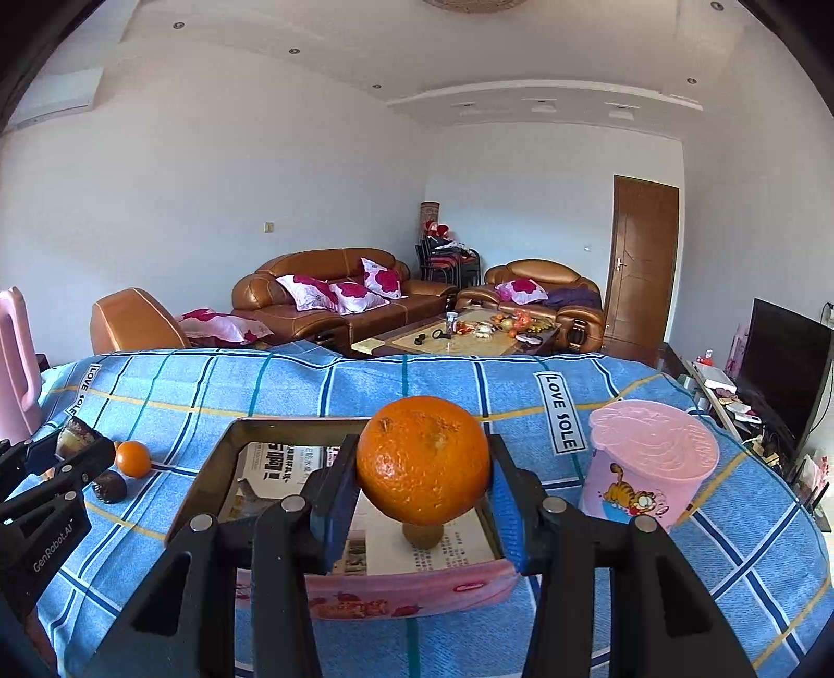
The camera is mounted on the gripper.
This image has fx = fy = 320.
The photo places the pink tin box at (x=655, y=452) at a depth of 0.15 meters.
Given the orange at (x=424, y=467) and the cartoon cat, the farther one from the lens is the cartoon cat.
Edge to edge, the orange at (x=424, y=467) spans 0.04 meters.
